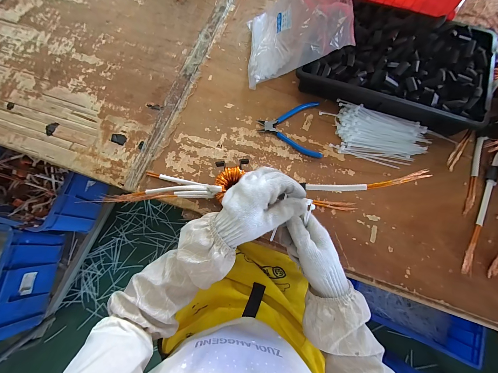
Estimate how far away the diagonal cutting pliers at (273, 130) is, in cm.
45.9
